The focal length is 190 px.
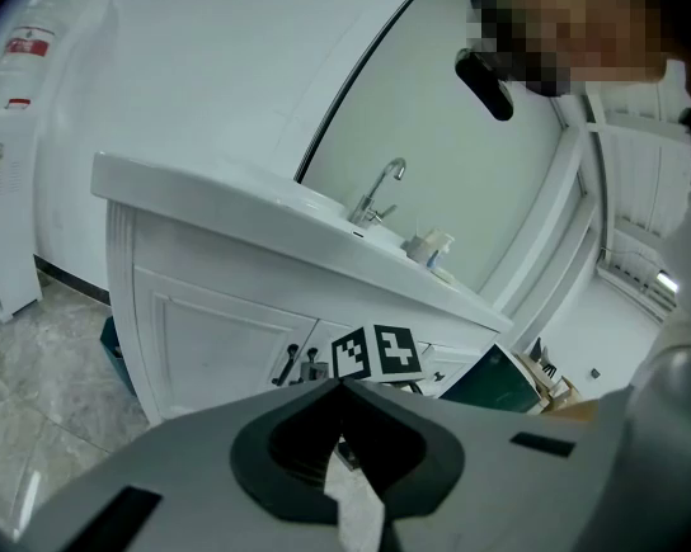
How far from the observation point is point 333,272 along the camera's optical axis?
0.255m

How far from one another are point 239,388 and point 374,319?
31.8cm

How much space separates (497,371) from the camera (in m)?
0.661

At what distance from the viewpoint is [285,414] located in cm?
6.3

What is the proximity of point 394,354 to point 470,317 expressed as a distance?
12.86 inches

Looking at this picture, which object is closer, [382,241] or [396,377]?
[396,377]

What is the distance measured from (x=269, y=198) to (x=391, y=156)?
0.811 m

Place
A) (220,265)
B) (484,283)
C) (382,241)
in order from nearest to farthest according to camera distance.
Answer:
(220,265) < (382,241) < (484,283)

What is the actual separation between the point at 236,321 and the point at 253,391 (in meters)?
0.202

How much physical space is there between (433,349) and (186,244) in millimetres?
508

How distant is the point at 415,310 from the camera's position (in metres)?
0.340

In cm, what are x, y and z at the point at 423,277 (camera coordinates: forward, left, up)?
(28.2, -11.9, -0.1)

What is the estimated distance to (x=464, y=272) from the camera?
1239 mm

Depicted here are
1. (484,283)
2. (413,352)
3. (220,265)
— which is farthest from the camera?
(484,283)

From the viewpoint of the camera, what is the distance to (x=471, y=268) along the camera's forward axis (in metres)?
1.250

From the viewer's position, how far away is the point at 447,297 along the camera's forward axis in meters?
0.328

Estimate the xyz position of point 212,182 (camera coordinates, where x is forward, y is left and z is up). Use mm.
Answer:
(145, 121, 88)

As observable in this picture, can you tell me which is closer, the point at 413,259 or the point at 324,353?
the point at 324,353

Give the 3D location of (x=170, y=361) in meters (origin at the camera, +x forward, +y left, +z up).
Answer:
(0.257, 0.321, -0.154)

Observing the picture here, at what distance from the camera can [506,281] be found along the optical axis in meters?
1.254

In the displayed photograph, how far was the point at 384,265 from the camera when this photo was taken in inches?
9.79

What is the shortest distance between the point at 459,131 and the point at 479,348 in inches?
40.60

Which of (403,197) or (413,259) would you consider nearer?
(413,259)
